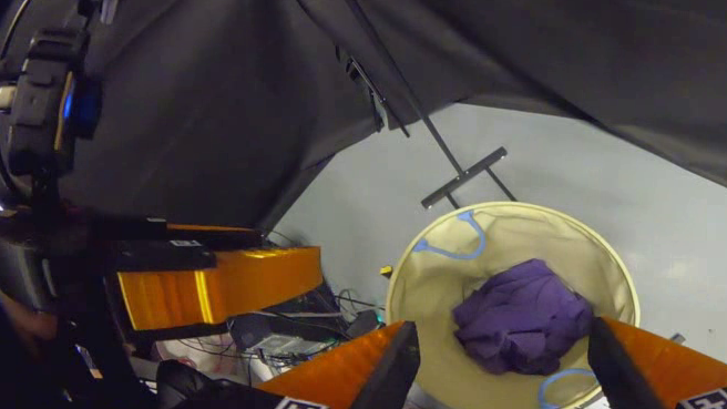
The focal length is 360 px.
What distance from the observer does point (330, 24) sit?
920 mm

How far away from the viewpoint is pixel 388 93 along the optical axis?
107.7 centimetres

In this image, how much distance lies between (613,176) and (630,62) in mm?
393

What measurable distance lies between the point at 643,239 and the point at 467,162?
1.945 ft

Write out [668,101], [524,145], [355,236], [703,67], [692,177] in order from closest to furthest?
[703,67] < [668,101] < [692,177] < [524,145] < [355,236]

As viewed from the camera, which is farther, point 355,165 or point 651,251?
point 355,165

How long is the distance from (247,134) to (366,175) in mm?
485

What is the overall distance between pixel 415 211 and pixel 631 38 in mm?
886

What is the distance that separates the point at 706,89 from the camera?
400mm

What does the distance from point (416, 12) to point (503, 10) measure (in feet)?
0.863

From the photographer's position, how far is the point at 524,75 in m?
0.799

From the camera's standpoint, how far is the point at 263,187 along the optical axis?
1424 mm

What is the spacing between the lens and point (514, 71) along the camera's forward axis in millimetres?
797

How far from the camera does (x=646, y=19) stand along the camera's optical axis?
0.381 meters

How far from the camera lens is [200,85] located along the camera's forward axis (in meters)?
1.001

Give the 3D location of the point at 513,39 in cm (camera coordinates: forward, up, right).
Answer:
(66.8, 42.7, 31.5)

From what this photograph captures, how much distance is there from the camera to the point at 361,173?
4.517 ft

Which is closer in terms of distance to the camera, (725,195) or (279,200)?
(725,195)

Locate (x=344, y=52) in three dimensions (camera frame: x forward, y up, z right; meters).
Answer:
(1.021, 0.520, -0.091)

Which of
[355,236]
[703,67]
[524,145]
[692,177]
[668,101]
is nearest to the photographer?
[703,67]

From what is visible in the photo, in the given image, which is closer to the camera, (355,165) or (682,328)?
(682,328)

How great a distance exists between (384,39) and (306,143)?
1.806 ft

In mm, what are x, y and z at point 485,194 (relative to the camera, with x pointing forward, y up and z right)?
(996, 31, 358)
